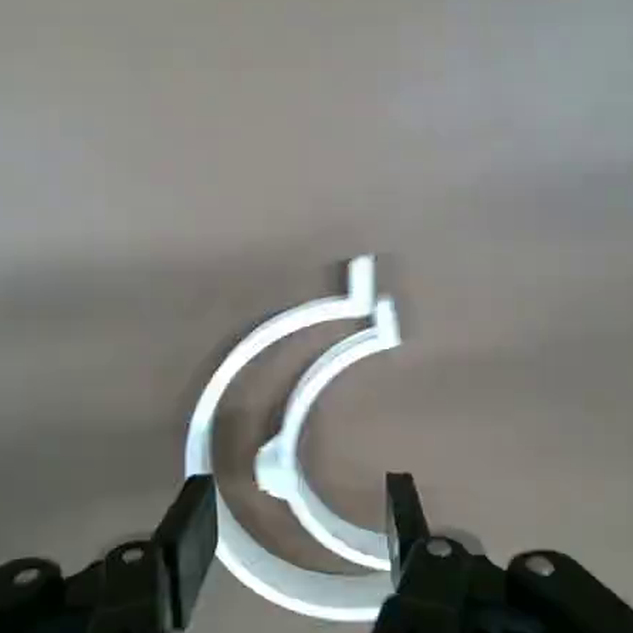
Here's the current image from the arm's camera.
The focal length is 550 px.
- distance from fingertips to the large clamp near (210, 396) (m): 0.118
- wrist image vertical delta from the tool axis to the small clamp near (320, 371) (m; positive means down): -0.008
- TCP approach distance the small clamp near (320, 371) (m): 0.110
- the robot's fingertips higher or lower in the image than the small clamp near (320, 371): lower
